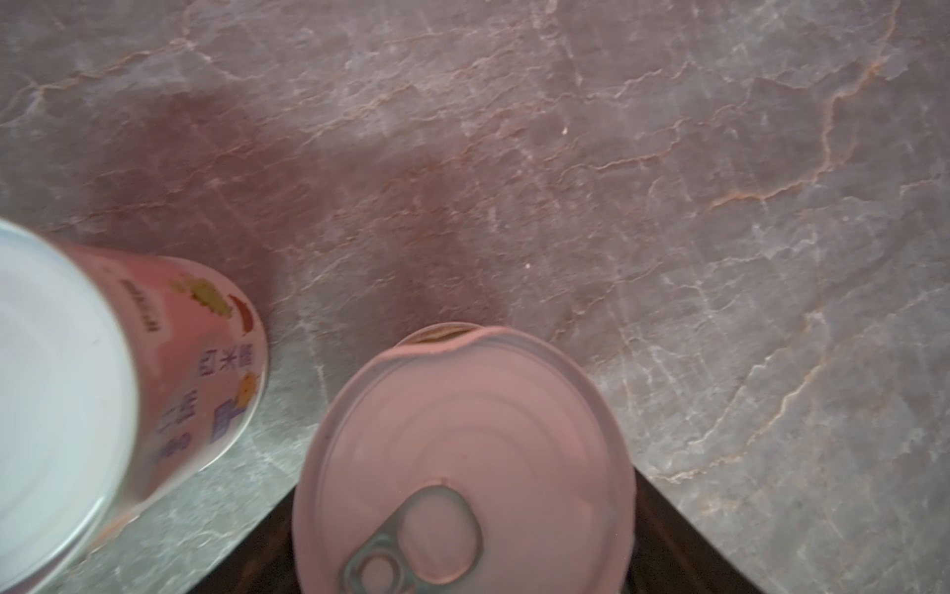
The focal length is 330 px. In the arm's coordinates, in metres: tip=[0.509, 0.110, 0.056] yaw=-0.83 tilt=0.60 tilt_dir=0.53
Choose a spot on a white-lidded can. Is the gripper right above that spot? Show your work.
White-lidded can: at (133, 341)
Spot straight below the gripper: (456, 437)
Offset right in the image ≈ -0.073 m
Offset up in the image ≈ 0.037 m
Image right, in the arm's axes = (cos(yaw), sin(yaw)) = (cos(-0.83), sin(-0.83)) = (0.675, -0.738)
Image up, in the arm's axes = (-sin(yaw), cos(yaw)) = (0.738, 0.675)
Move = offset right × image right + offset up × image up = -0.073 × (0.675, -0.738) + 0.037 × (0.738, 0.675) = (-0.022, 0.079) m
Target = tip + move = (0.509, 0.110) + (-0.022, 0.079) = (0.487, 0.189) m
Distance to move = √((-0.022)² + 0.079²) = 0.082 m
Lined up (within 0.02 m)? 0.082 ≥ 0.02, so no
